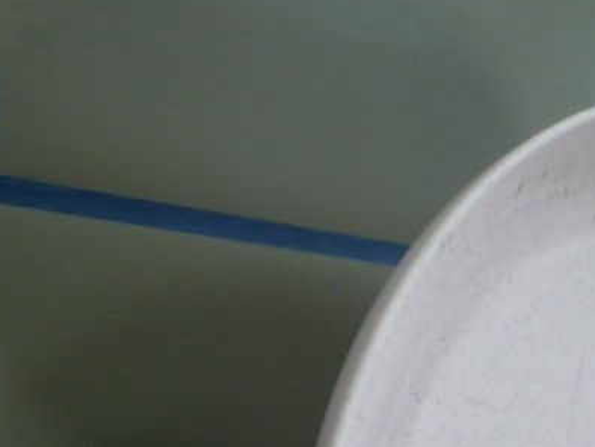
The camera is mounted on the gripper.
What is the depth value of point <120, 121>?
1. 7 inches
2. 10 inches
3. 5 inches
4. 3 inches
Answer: 2.
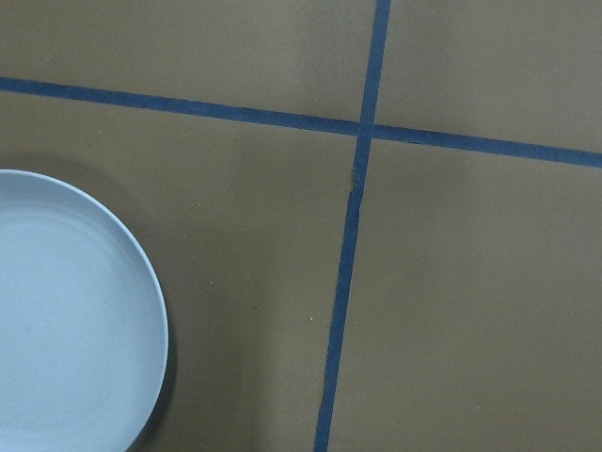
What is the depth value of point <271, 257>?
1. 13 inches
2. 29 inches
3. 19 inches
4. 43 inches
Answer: 1.
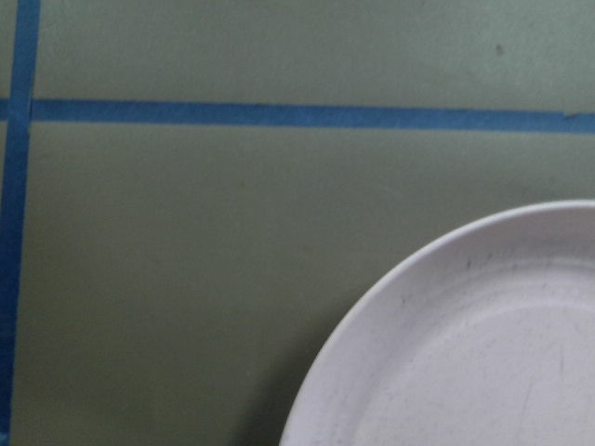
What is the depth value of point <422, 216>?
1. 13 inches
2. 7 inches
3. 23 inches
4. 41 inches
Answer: 2.
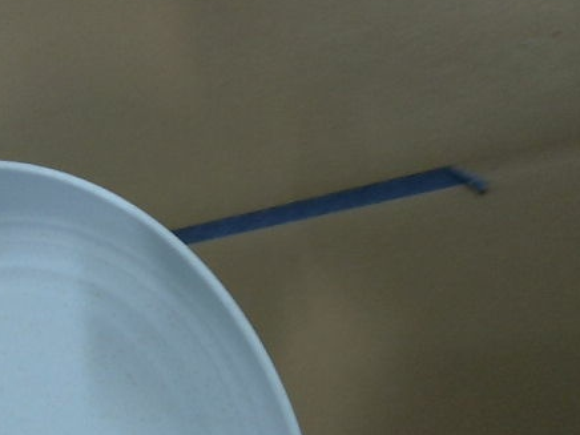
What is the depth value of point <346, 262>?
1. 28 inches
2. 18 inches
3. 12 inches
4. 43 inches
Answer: 3.
